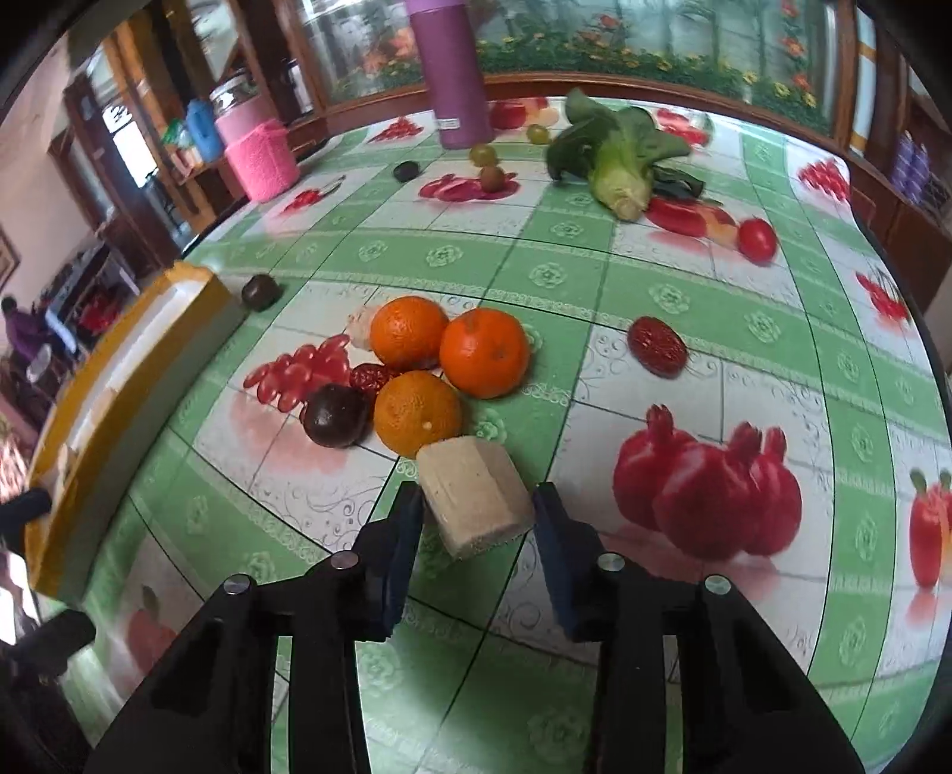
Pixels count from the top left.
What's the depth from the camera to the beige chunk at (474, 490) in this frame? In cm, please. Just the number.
10.6
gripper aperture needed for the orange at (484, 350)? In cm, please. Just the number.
3.3
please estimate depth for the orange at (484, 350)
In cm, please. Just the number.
13.1
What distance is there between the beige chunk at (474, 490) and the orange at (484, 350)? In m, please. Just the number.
0.051
